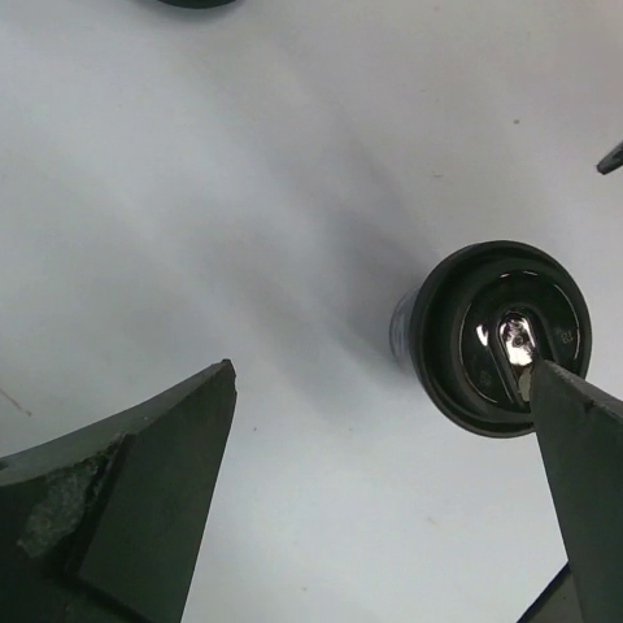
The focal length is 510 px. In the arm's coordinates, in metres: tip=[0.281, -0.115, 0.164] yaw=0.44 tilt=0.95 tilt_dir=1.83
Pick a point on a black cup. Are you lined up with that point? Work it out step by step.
Black cup: at (499, 308)
Where the gripper would land if lowered straight down: (318, 357)
Gap right in the image ≈ 0.064 m
Gap up in the image ≈ 0.023 m
Image right, in the arm's axes = (cos(yaw), sin(yaw)) = (cos(0.44), sin(0.44)) = (0.905, 0.426)
Image up, in the arm's axes = (-sin(yaw), cos(yaw)) = (-0.426, 0.905)
Move = gap right · image right + gap up · image up = 0.064 · (0.905, 0.426) + 0.023 · (-0.426, 0.905) = (0.048, 0.048) m
New position = tip + move = (0.281, -0.115) + (0.048, 0.048) = (0.329, -0.067) m
Distance to move = √(0.048² + 0.048²) = 0.068 m
Lined up (within 0.02 m)? 0.068 ≥ 0.02, so no
